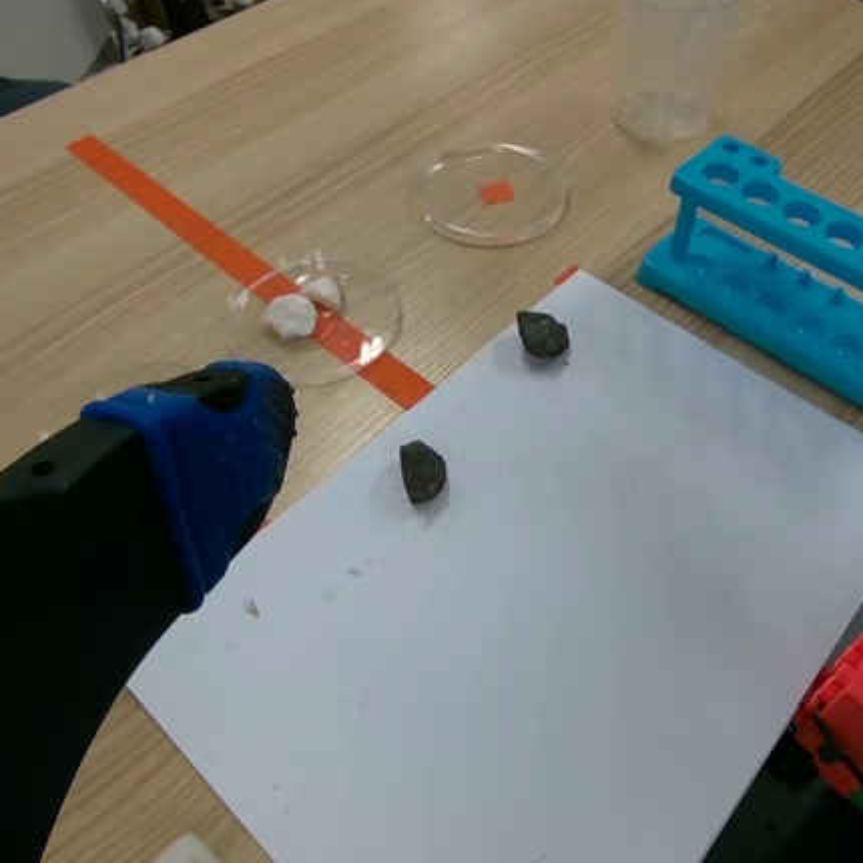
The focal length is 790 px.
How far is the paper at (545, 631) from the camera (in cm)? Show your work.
Physical size ≈ 21.1 cm
Endpoints: (317, 488), (759, 766)
Size in pixels = sqrt((759 - 317)^2 + (766 - 488)^2) = 522 px
Depth = focal length * physical size / size in pixels = 790 * 21.1 / 522 = 31.9 cm
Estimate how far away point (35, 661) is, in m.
0.073
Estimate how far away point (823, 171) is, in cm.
50.8
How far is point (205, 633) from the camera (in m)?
0.311
